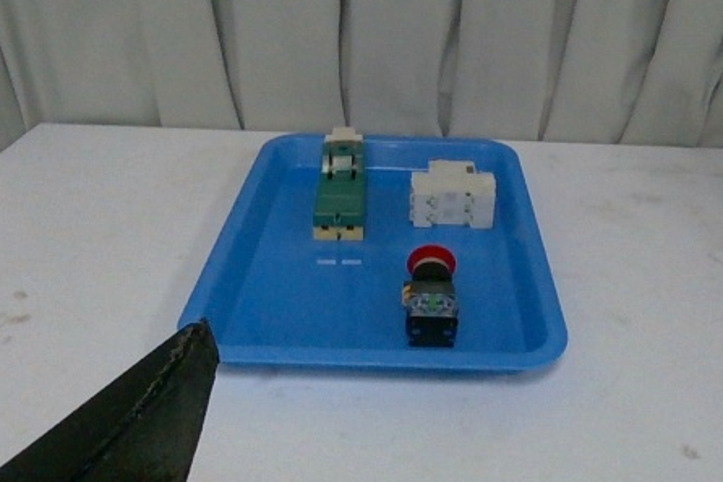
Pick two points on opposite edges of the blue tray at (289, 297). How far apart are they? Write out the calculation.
Real span ≈ 26.1 cm
Opposite edges: (213, 248), (545, 257)
Span in pixels = sqrt((545 - 213)^2 + (257 - 248)^2) = 332 px
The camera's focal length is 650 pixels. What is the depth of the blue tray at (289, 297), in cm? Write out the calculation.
Distance = focal length * real span / span in pixels = 650 * 26.1 / 332 = 51.1 cm
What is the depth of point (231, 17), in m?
0.679
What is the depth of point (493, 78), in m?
0.707
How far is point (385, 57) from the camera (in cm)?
69.6
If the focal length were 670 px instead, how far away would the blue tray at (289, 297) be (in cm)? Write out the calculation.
Distance = focal length * real span / span in pixels = 670 * 26.1 / 332 = 52.7 cm
